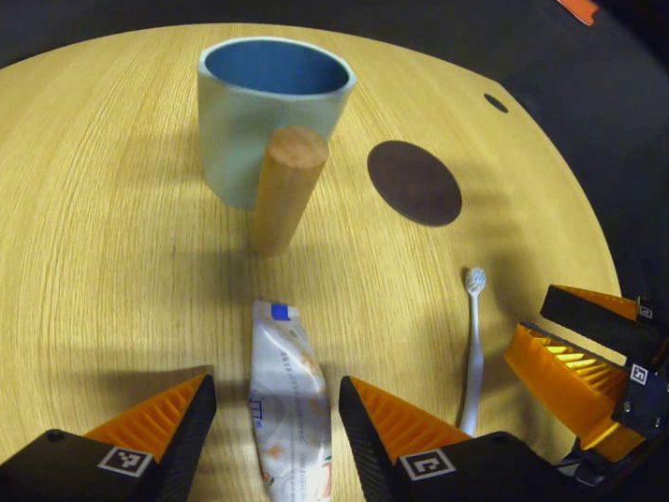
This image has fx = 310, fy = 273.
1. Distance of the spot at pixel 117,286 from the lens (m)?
Looks like 0.144 m.
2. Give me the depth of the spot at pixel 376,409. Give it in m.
Around 0.106 m.
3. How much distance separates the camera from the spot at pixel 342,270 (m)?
The spot at pixel 342,270 sits about 0.190 m away.
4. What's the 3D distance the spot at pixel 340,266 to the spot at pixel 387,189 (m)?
The distance is about 0.086 m.
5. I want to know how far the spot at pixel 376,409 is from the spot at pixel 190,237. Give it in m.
Straight line: 0.152 m.
